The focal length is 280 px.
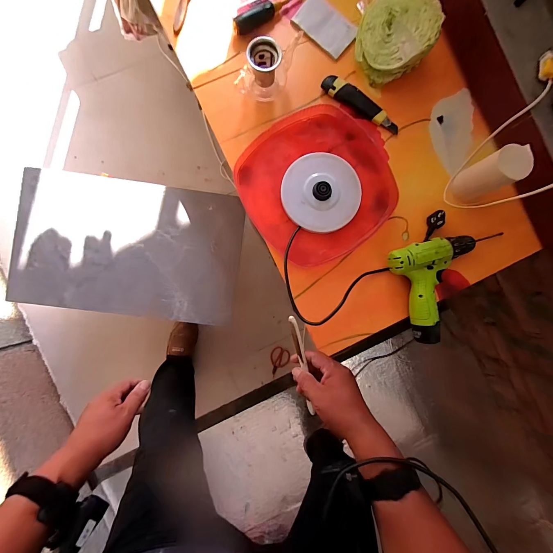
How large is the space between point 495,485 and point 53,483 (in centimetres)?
158.2

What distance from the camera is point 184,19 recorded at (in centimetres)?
55.3

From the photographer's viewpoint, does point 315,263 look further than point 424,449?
No

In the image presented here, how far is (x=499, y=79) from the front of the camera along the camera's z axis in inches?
20.03

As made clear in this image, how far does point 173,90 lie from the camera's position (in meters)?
1.058

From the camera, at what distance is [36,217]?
0.740 metres

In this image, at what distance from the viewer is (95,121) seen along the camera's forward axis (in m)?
1.053

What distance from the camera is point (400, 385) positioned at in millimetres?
1097

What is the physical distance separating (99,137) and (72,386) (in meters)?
0.941

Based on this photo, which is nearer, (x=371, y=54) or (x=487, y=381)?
(x=371, y=54)

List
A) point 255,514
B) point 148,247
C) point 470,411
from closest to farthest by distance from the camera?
point 148,247, point 255,514, point 470,411

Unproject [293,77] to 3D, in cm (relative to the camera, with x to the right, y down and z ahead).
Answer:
(3.4, -41.2, 57.9)

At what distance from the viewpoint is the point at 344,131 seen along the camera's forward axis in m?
0.573

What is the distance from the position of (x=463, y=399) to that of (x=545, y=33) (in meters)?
1.270

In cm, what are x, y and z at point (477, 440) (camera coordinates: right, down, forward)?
(87.1, 70.8, 121.3)

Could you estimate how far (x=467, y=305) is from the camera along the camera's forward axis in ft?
3.412

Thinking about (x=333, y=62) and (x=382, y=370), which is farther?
(x=382, y=370)

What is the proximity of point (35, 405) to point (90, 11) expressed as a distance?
1404 millimetres

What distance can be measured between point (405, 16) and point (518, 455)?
142.1 centimetres

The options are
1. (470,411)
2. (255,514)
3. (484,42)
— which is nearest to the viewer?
(484,42)

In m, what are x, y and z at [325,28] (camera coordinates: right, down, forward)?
(0.100, -0.504, 0.569)

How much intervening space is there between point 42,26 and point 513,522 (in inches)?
114.83

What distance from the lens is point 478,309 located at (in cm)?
99.4
